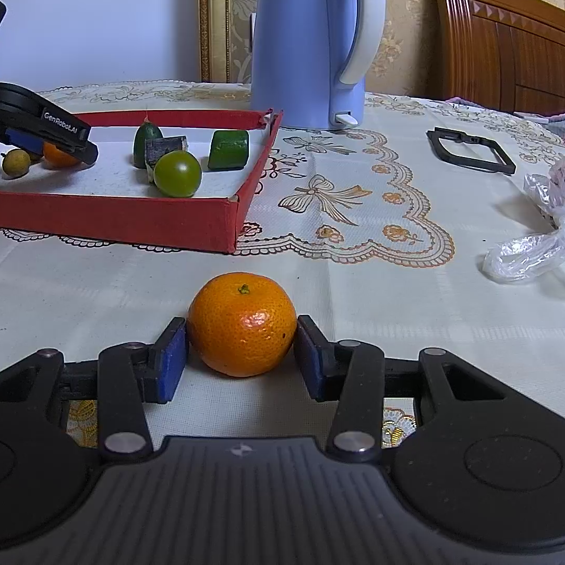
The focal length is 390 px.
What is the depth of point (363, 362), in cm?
8.5
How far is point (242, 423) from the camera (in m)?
0.13
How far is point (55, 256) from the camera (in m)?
0.23
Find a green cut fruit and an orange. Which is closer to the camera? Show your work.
Green cut fruit: at (228, 146), depth ≈ 31.3 cm
Orange: at (240, 319), depth ≈ 12.5 cm
Compare the depths: 12.5 < 31.3
Answer: orange
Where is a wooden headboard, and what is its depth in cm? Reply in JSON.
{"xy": [509, 52], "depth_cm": 84.6}
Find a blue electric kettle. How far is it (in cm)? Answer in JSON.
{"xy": [318, 26], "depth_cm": 38.4}
